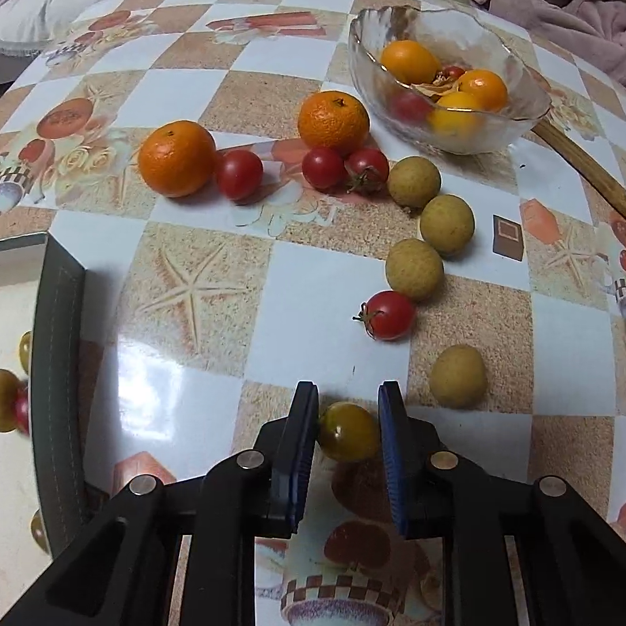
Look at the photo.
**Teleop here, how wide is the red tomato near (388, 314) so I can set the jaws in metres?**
0.021 m

